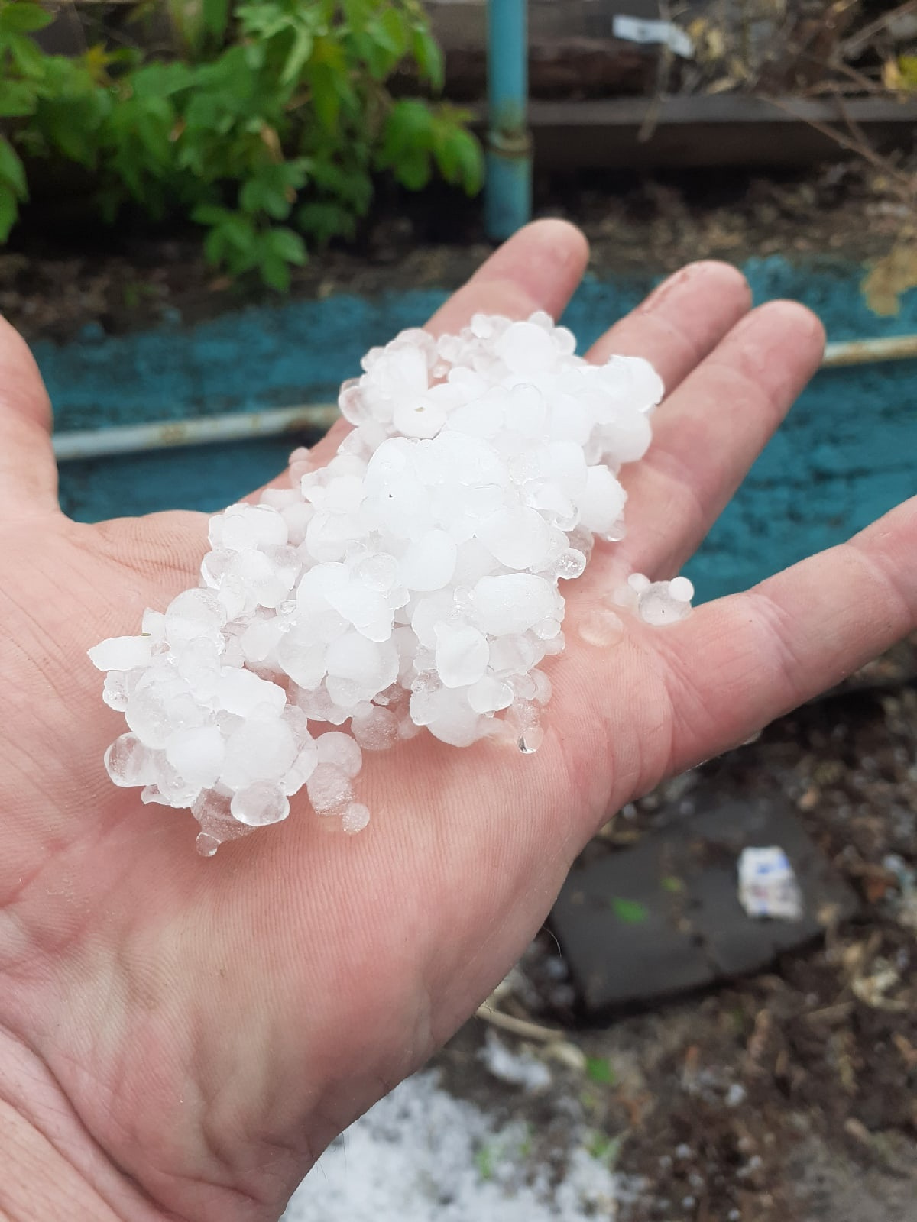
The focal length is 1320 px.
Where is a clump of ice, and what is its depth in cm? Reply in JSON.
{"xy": [388, 578], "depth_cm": 20.6}
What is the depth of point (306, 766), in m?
0.198
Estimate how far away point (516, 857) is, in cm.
20.1
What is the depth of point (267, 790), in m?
0.193
